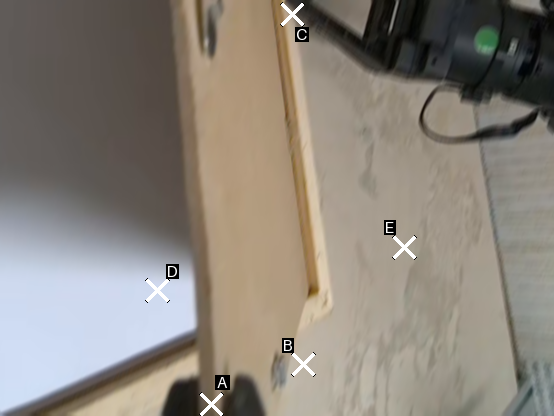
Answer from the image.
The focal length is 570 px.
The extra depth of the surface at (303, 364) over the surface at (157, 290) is ten centimetres.
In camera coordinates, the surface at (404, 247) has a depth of fifty-four centimetres.
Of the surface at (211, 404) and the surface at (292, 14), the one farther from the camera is the surface at (292, 14).
